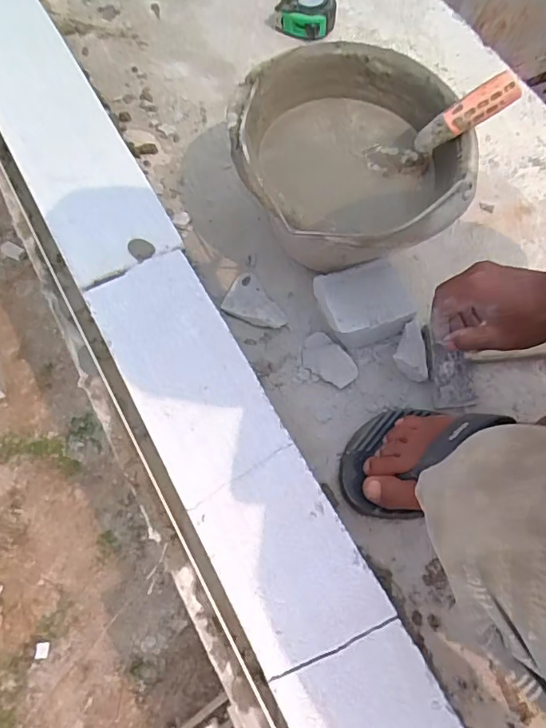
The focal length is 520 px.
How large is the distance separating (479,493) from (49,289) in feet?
1.600

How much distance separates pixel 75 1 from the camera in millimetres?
773

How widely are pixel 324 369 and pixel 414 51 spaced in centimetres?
56.1

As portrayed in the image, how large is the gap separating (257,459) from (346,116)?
0.403 meters

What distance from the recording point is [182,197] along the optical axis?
2.122 feet

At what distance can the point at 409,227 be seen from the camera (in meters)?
0.457

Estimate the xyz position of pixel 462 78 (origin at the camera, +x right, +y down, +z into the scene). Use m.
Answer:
(0.295, -0.445, 0.763)

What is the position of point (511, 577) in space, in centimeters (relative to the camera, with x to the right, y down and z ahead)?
(12.5, 11.1, 27.1)

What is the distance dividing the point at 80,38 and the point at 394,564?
2.615ft

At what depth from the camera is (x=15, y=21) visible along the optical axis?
546 millimetres

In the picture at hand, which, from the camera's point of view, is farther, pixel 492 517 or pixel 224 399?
pixel 224 399

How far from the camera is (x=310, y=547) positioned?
15.12 inches

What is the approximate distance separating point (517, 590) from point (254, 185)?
36.8cm

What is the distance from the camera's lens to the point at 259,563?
0.378 metres

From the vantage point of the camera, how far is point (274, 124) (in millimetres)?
547

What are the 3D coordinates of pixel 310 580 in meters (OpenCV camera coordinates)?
(0.027, 0.151, 0.375)

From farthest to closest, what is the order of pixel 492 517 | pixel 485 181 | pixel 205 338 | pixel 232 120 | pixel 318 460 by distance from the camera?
pixel 485 181
pixel 318 460
pixel 232 120
pixel 205 338
pixel 492 517

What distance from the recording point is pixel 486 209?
2.191ft

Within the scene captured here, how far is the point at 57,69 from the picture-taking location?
53.9cm

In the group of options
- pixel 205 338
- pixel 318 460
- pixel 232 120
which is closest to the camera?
pixel 205 338

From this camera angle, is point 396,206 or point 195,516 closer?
point 195,516

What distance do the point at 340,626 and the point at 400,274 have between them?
364 mm

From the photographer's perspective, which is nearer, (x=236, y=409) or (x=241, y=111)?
(x=236, y=409)
